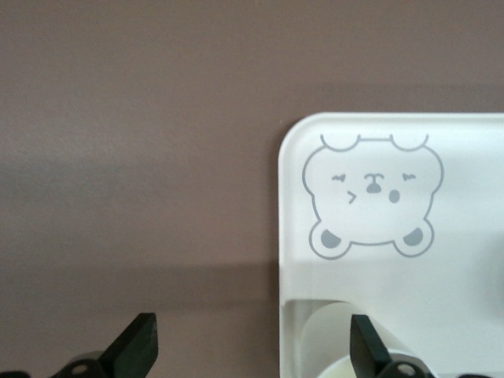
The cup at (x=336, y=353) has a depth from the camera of 19 centimetres.
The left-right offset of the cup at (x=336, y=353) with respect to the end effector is 5 centimetres to the right.
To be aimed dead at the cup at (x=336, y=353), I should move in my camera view down.
